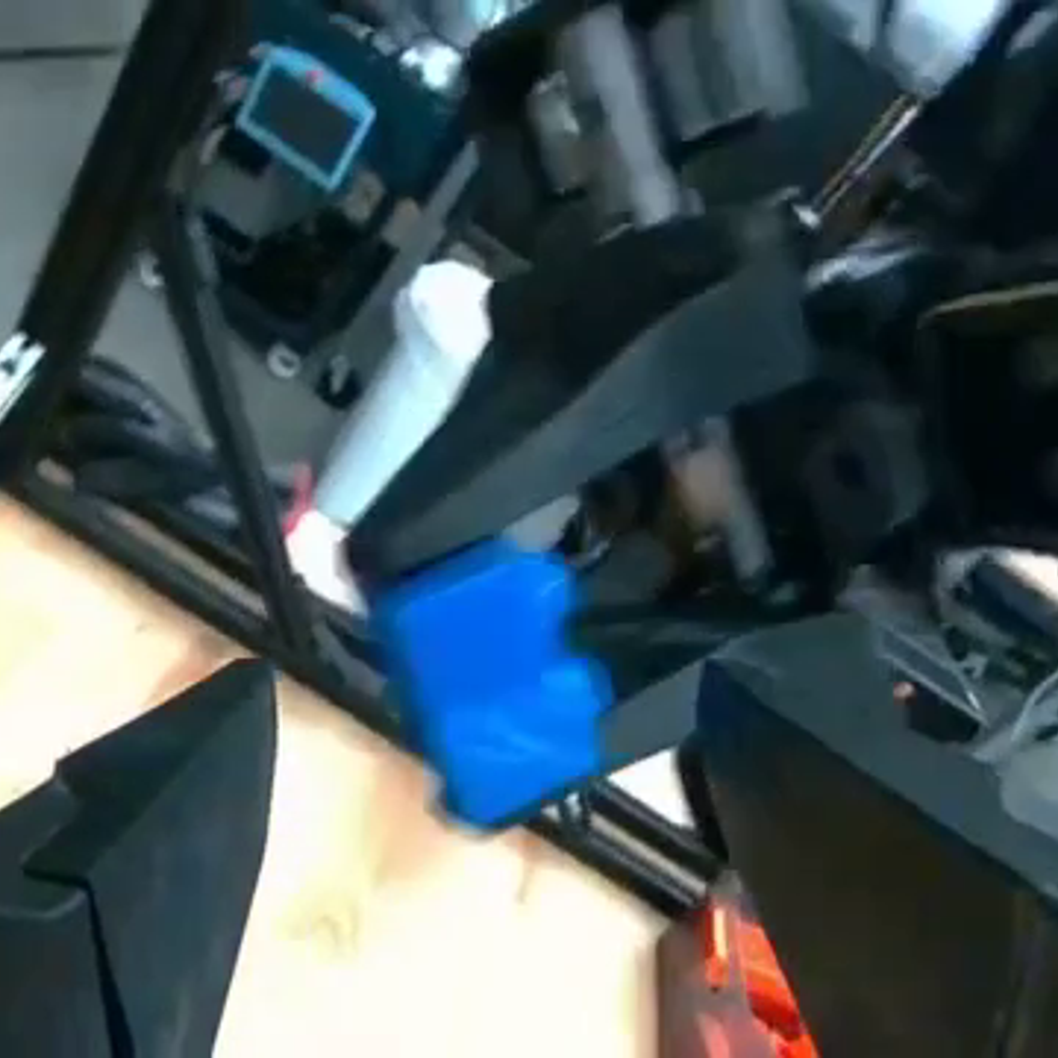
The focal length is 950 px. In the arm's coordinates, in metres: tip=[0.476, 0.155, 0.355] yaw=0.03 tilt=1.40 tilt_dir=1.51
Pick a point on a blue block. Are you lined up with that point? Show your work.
Blue block: at (506, 695)
Where the gripper would land if lowered straight down: (443, 761)
Offset right in the image ~ 0.005 m
Offset up in the image ~ 0.007 m
Image right, in the arm's axes = (cos(yaw), sin(yaw)) = (cos(0.03), sin(0.03)) = (1.000, 0.030)
Image up, in the arm's axes = (-sin(yaw), cos(yaw)) = (-0.030, 1.000)
Move = offset right * image right + offset up * image up = 0.005 * (1.000, 0.030) + 0.007 * (-0.030, 1.000) = (0.005, 0.007) m
Goal = tip + move = (0.476, 0.155) + (0.005, 0.007) = (0.481, 0.162) m
Distance to move = sqrt(0.005**2 + 0.007**2) = 0.009 m
Lined up (within 0.02 m)? 0.009 < 0.02, so yes
